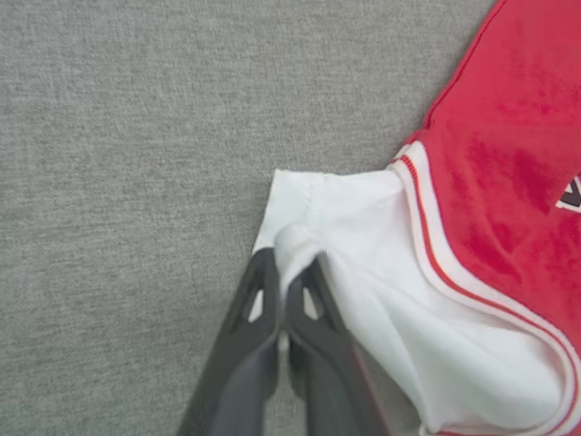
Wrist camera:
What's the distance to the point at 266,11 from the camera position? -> ~171 millimetres
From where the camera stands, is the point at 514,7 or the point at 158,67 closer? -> the point at 158,67
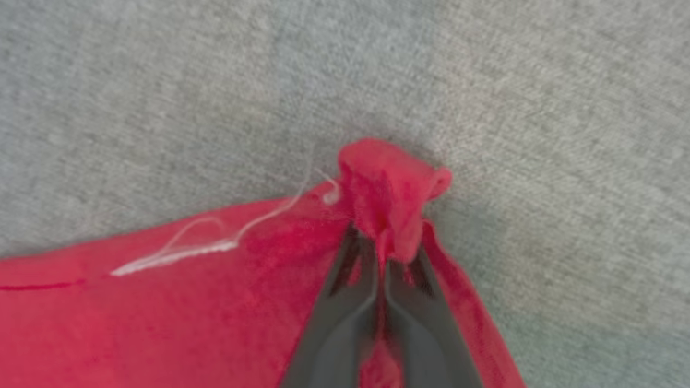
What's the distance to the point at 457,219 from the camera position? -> ~94 millimetres
